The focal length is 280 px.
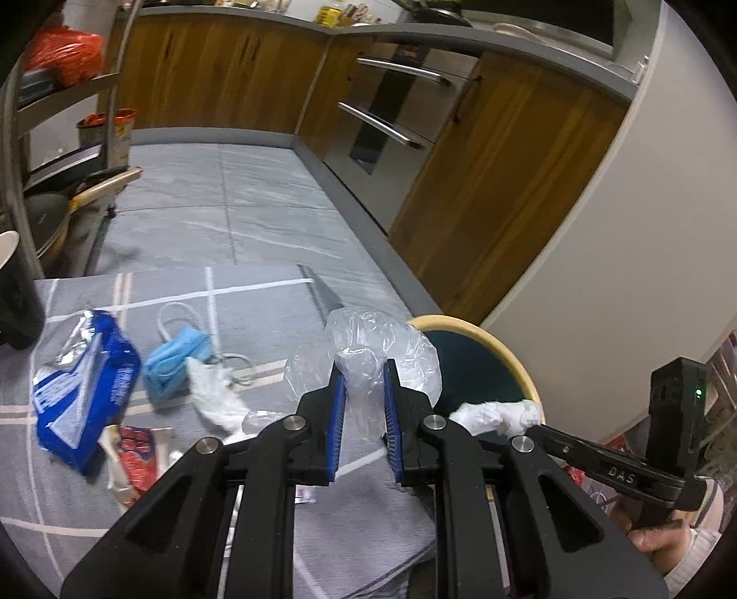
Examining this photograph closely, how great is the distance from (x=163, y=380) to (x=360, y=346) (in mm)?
190

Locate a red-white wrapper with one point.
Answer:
[134,456]

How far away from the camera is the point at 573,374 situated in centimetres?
33.6

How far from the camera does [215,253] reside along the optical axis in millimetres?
685

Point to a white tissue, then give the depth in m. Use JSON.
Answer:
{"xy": [212, 392], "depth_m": 0.212}

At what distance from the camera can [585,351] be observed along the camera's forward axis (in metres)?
0.320

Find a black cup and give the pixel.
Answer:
(14, 295)

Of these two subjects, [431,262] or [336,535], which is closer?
[336,535]

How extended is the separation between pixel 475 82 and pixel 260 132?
1.255 metres

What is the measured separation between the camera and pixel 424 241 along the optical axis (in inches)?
28.58

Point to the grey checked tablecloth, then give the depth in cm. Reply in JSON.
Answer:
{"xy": [258, 314], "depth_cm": 32.1}

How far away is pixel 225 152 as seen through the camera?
3.861 feet

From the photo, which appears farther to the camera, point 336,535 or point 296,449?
point 336,535

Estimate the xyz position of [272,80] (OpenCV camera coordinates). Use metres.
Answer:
(-0.487, -1.169, 1.097)

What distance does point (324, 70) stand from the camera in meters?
1.098

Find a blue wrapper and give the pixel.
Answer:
(88, 392)

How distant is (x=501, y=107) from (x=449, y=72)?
8.44 inches

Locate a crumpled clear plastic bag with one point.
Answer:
[383, 346]

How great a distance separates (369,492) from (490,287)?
1.617ft

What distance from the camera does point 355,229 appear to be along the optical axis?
99.7 cm

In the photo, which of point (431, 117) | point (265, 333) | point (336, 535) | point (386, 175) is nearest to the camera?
point (336, 535)

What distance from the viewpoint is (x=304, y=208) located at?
1017 millimetres

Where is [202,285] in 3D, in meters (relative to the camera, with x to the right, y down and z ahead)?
(-0.204, -0.022, 0.316)
